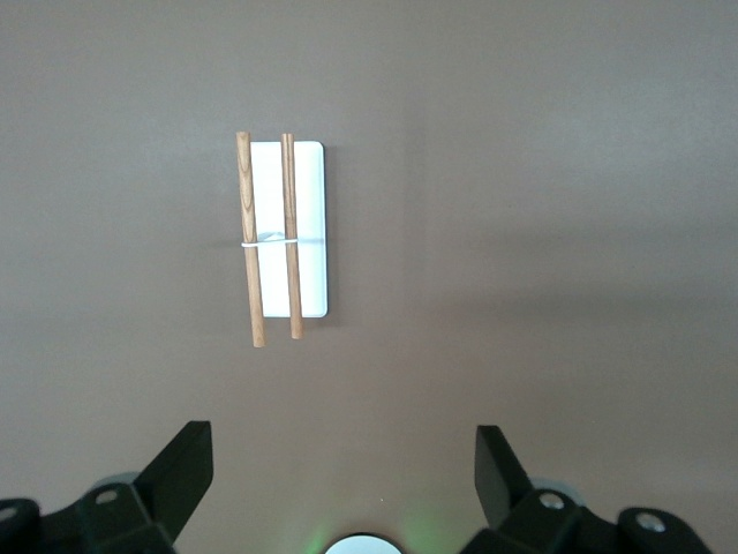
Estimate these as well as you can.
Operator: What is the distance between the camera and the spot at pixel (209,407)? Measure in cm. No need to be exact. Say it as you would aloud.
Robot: sixty-eight centimetres
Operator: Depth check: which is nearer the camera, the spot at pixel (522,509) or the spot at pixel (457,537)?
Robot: the spot at pixel (522,509)
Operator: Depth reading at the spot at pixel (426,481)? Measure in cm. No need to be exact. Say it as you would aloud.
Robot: sixty-nine centimetres
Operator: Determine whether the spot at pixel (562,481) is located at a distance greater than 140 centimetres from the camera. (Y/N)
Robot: N
